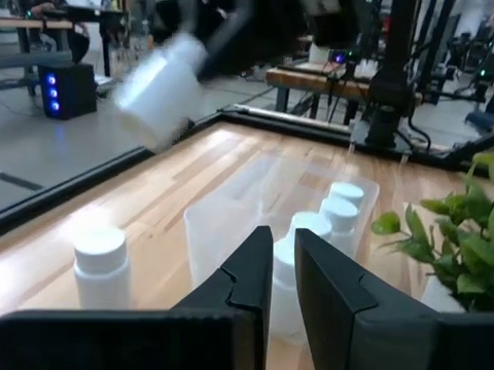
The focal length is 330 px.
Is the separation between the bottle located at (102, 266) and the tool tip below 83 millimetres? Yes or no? no
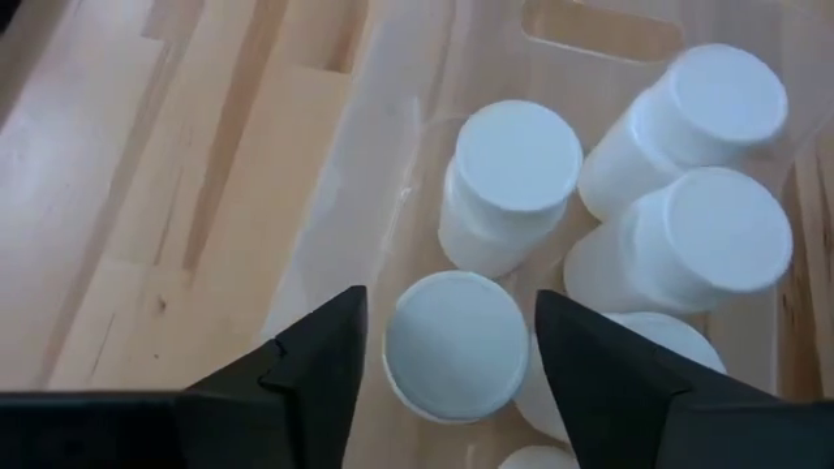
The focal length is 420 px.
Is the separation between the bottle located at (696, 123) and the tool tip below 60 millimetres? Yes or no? no
